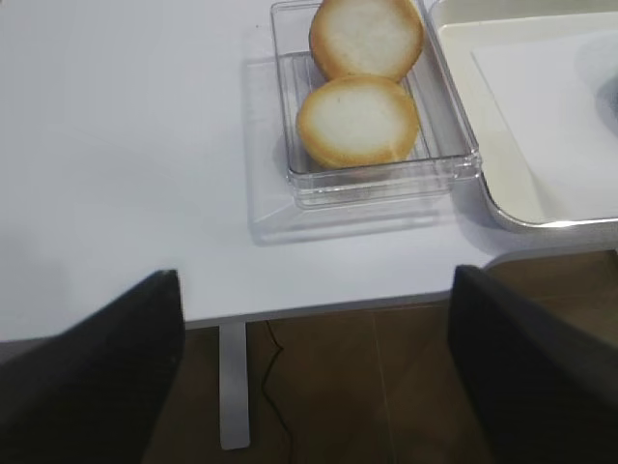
Measure how far the surface at <544, 214> and the surface at <96, 164> are from each other. Answer in m. Answer: 0.359 m.
quick q: the surface at <544, 214> under 0.7 m from the cam? Answer yes or no. Answer: Yes.
Check the photo: how much farther is the surface at <83, 301> than the surface at <514, 338> in m? Answer: 0.250 m.
Give the depth of the surface at <107, 259> relative to the camera. Answer in m. Answer: 0.353 m.
is the surface at <332, 174> closer than 0.1 m to the camera
Answer yes or no. Answer: No.
